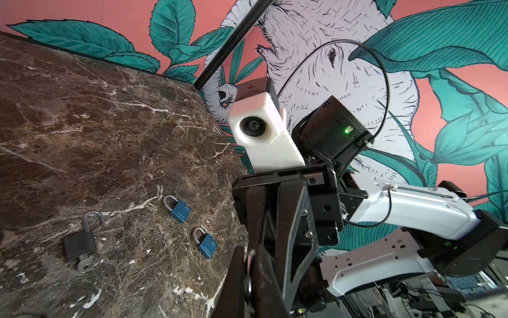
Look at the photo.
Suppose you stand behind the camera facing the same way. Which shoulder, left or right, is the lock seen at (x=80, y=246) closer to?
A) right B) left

B) left

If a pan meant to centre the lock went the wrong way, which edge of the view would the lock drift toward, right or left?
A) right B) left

B) left

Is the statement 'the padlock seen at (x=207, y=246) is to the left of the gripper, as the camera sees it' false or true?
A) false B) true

B) true

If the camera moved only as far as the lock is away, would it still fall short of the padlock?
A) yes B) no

A) yes

